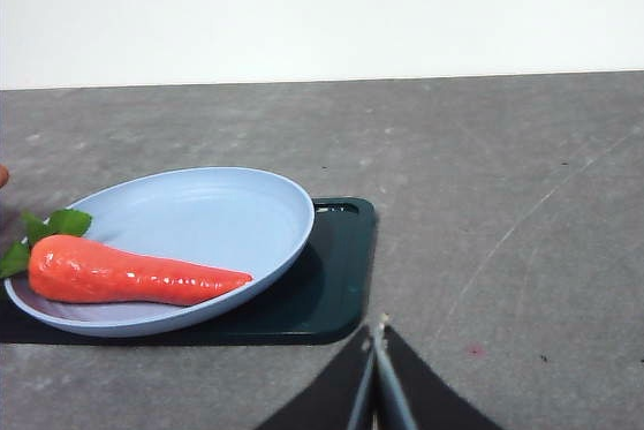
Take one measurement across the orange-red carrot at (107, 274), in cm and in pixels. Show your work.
Actual span ≈ 11.9 cm
Opposite edges: (29, 262), (225, 293)
Span in the image = √((225 − 29)² + (293 − 262)²) = 198 px
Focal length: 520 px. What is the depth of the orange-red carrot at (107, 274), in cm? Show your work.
Distance = focal length × actual span ÷ span in the image = 520 × 11.9 ÷ 198 = 31.3 cm
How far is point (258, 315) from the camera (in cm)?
31.5
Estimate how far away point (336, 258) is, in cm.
36.1
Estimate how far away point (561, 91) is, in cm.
64.1
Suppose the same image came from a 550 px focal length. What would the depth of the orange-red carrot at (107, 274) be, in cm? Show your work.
Distance = focal length × actual span ÷ span in the image = 550 × 11.9 ÷ 198 = 33.1 cm
